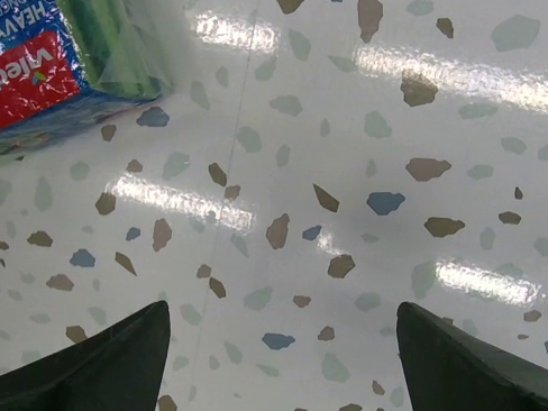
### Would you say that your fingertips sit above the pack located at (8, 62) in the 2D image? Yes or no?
No.

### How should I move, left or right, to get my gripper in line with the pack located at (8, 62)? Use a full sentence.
To grasp the pack located at (8, 62), the jaws have to slide left.

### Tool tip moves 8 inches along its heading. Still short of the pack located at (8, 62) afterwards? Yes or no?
No

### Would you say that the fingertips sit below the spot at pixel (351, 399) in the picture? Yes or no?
No.

